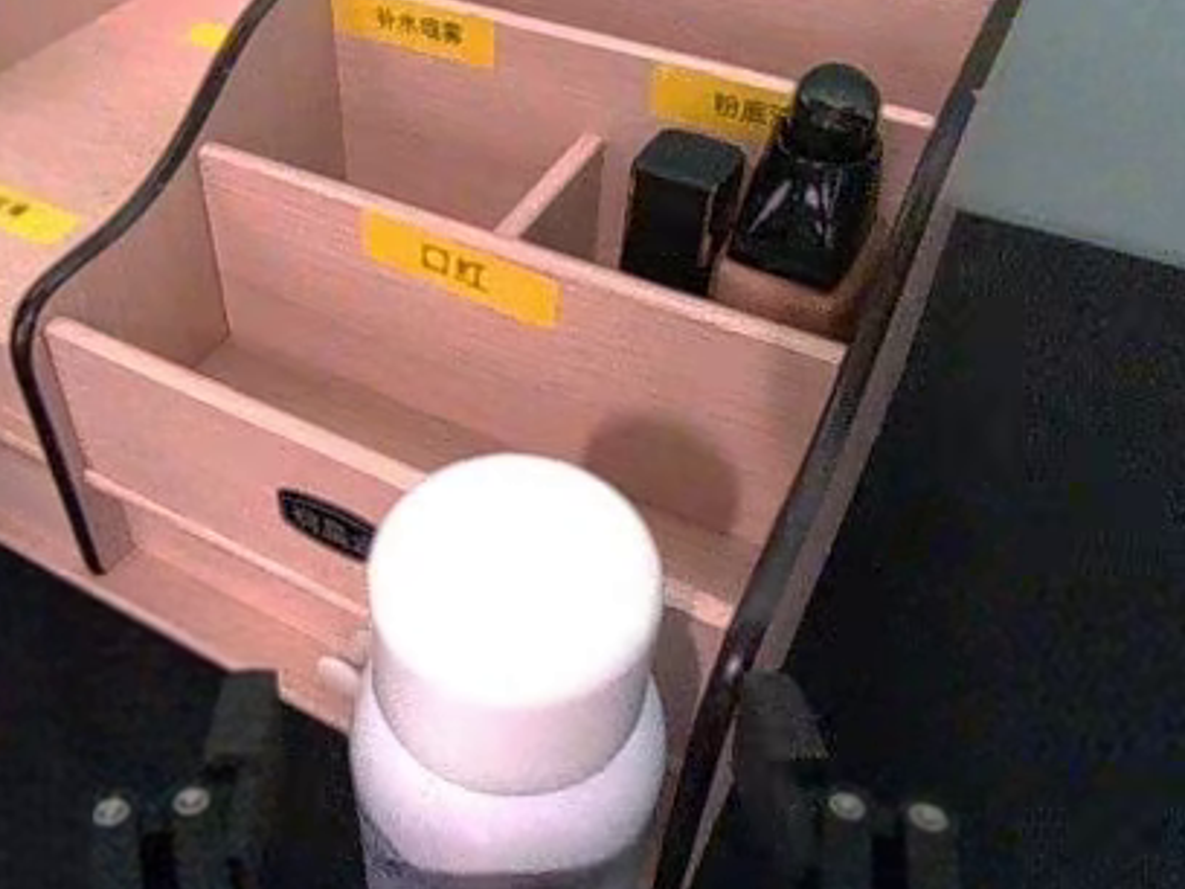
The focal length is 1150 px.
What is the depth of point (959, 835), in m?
0.253
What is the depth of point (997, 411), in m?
0.353
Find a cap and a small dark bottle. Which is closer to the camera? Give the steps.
Cap: at (512, 573), depth ~ 13.2 cm
Small dark bottle: at (803, 225), depth ~ 22.8 cm
Depths: 13.2 < 22.8
Answer: cap
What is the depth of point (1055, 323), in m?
0.383
